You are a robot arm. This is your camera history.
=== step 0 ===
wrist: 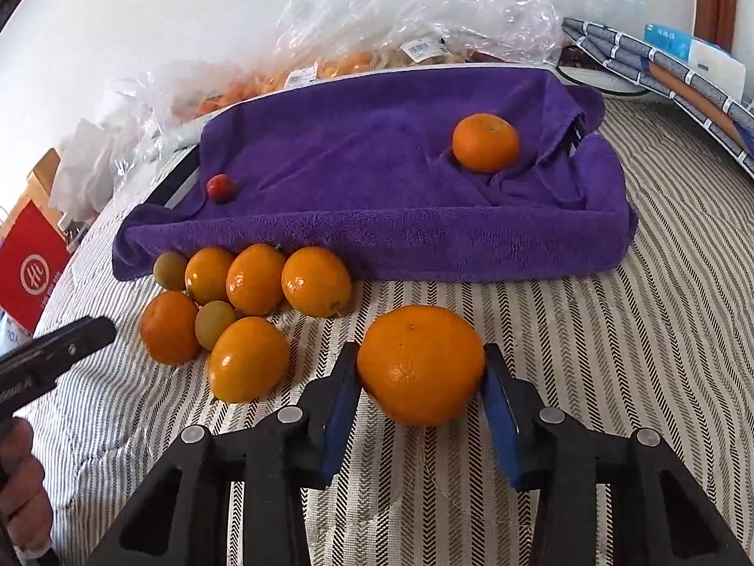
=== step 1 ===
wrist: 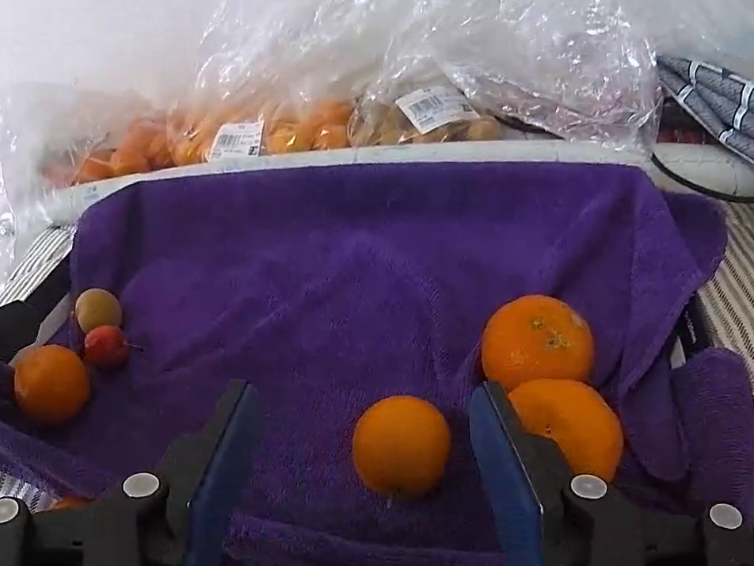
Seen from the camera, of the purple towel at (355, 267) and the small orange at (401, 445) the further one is the purple towel.
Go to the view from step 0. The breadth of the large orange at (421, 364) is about 41mm.
